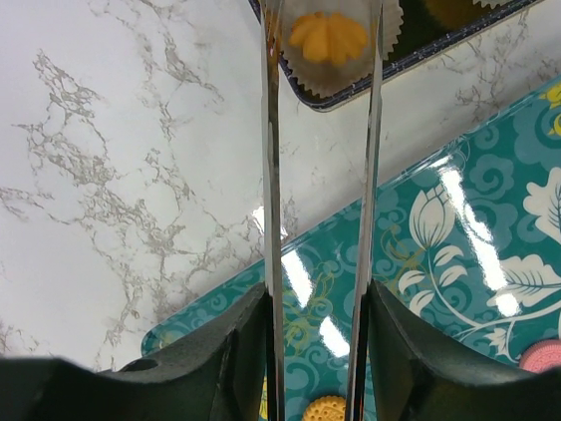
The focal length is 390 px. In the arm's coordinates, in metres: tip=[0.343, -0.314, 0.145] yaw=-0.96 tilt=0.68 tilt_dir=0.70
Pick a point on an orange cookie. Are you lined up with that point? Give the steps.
Orange cookie: pixel (323, 418)
Spot straight below the gripper: (332, 231)
Gap right in the picture ≈ -0.006 m
Gap up in the picture ≈ -0.143 m
Picture right, in the arm's axes = (cos(yaw), sin(yaw)) = (cos(-0.96), sin(-0.96)) = (0.574, -0.819)
Picture up, in the arm's axes = (-sin(yaw), cos(yaw)) = (0.819, 0.574)
Move = gap right × picture right + gap up × picture up = -0.006 × (0.574, -0.819) + (-0.143) × (0.819, 0.574) = (-0.121, -0.077) m
Target = tip + move = (0.343, -0.314) + (-0.121, -0.077) = (0.222, -0.391) m
Distance to move = √((-0.121)² + (-0.077)²) = 0.143 m
Lined up (within 0.02 m)? 0.143 ≥ 0.02, so no
